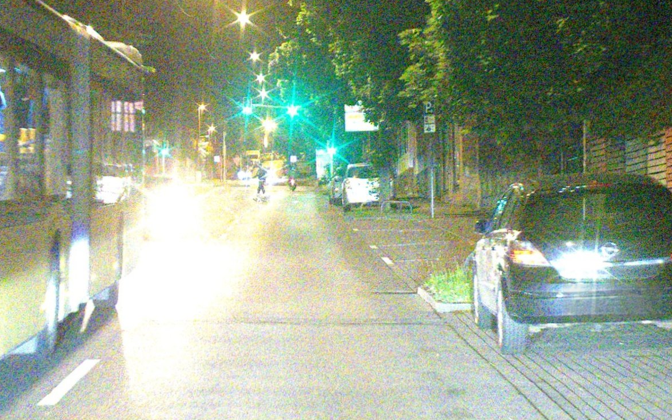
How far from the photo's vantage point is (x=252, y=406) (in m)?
13.0

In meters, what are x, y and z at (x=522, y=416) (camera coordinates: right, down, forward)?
(1.18, 1.30, 12.44)

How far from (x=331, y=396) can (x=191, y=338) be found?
4.79 m

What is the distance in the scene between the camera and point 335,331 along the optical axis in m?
19.0

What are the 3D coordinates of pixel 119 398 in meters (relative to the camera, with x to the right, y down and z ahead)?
(-1.48, 1.28, 13.33)

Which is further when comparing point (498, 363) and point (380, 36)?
point (380, 36)

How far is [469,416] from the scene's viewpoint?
490 inches

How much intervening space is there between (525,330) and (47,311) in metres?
4.02

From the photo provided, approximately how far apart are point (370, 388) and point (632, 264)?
2.78 m

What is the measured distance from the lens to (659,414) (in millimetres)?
12382

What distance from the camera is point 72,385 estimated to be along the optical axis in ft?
46.4

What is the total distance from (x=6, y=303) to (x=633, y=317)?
5.52 m

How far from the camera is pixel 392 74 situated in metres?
54.4

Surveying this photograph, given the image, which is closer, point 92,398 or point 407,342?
point 92,398

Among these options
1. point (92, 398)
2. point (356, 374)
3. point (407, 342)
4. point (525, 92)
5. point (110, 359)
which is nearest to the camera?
point (92, 398)

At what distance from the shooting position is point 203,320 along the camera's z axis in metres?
20.3

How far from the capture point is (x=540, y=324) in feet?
51.5

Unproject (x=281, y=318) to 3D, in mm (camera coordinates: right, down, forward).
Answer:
(-570, 1121, 20491)

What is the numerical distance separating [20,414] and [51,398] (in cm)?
87

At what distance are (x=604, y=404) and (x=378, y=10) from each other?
1671 inches

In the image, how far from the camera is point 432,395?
13533 millimetres

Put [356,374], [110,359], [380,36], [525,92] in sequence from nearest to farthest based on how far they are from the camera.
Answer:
[356,374]
[110,359]
[525,92]
[380,36]

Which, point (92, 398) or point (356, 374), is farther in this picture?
point (356, 374)
